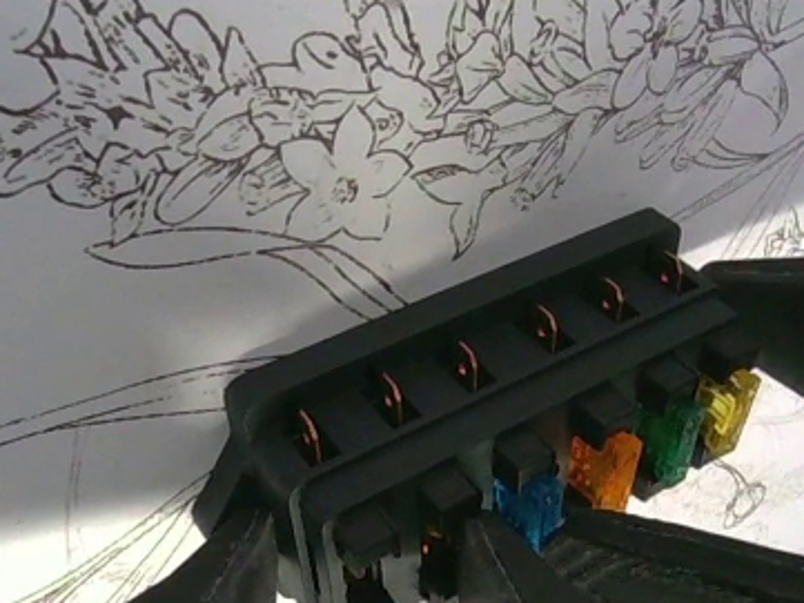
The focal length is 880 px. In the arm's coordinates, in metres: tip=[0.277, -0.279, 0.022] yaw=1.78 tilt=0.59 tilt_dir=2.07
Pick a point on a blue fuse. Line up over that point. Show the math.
Blue fuse: pixel (533, 510)
Going straight down, the gripper lands at: (341, 524)
Offset right in the image ≈ 0.027 m
Offset up in the image ≈ 0.003 m
Image right, in the arm's axes = (cos(yaw), sin(yaw)) = (cos(1.78), sin(1.78)) = (-0.208, 0.978)
Image up, in the arm's axes = (-sin(yaw), cos(yaw)) = (-0.978, -0.208)
Move = offset right * image right + offset up * image up = 0.027 * (-0.208, 0.978) + 0.003 * (-0.978, -0.208) = (-0.009, 0.026) m
New position = tip + move = (0.277, -0.279) + (-0.009, 0.026) = (0.268, -0.253) m
Length of the move = sqrt((-0.009)^2 + 0.026^2) = 0.028 m
Already lined up (within 0.02 m)? 0.028 >= 0.02, so no
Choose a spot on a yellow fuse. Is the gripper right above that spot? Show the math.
Yellow fuse: pixel (724, 399)
Going straight down, the gripper lands at: (341, 524)
Offset right in the image ≈ 0.075 m
Offset up in the image ≈ 0.006 m
Image right, in the arm's axes = (cos(yaw), sin(yaw)) = (cos(1.78), sin(1.78)) = (-0.208, 0.978)
Image up, in the arm's axes = (-sin(yaw), cos(yaw)) = (-0.978, -0.208)
Move = offset right * image right + offset up * image up = 0.075 * (-0.208, 0.978) + 0.006 * (-0.978, -0.208) = (-0.021, 0.072) m
New position = tip + move = (0.277, -0.279) + (-0.021, 0.072) = (0.256, -0.207) m
Length of the move = sqrt((-0.021)^2 + 0.072^2) = 0.075 m
Lined up (within 0.02 m)? 0.075 >= 0.02, so no
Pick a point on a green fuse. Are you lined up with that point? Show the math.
Green fuse: pixel (671, 437)
Going straight down, the gripper lands at: (341, 524)
Offset right in the image ≈ 0.061 m
Offset up in the image ≈ 0.002 m
Image right, in the arm's axes = (cos(yaw), sin(yaw)) = (cos(1.78), sin(1.78)) = (-0.208, 0.978)
Image up, in the arm's axes = (-sin(yaw), cos(yaw)) = (-0.978, -0.208)
Move = offset right * image right + offset up * image up = 0.061 * (-0.208, 0.978) + 0.002 * (-0.978, -0.208) = (-0.015, 0.059) m
New position = tip + move = (0.277, -0.279) + (-0.015, 0.059) = (0.262, -0.220) m
Length of the move = sqrt((-0.015)^2 + 0.059^2) = 0.061 m
Lined up (within 0.02 m)? 0.061 >= 0.02, so no
